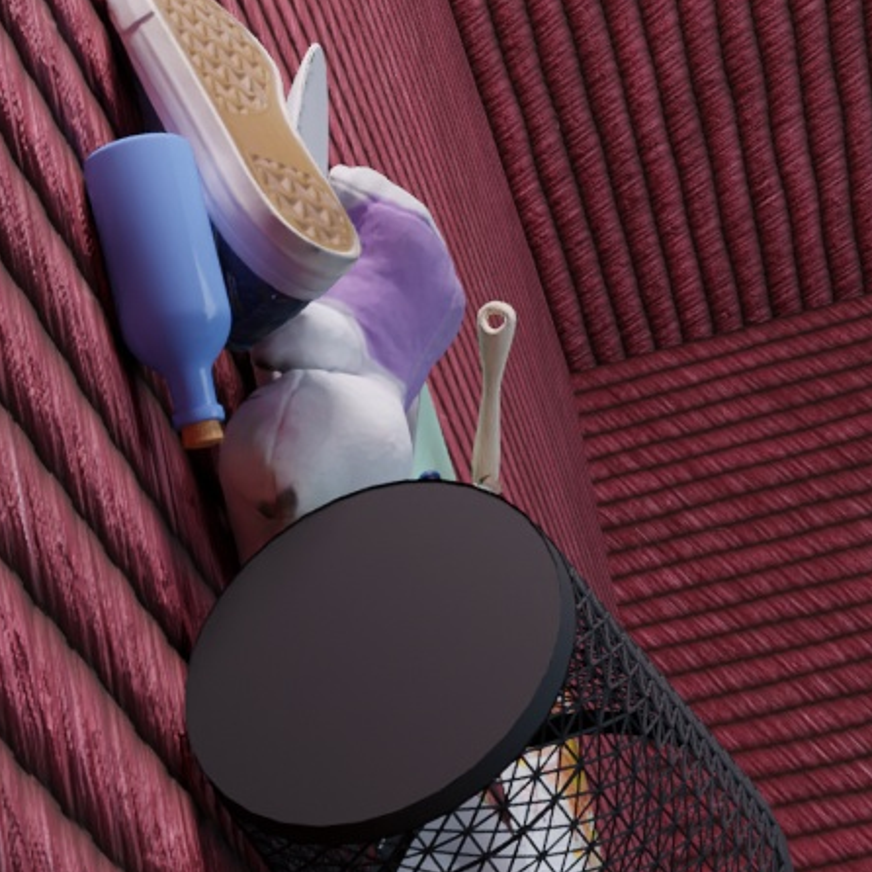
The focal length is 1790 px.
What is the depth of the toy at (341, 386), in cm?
87.1
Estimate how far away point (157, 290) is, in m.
0.74
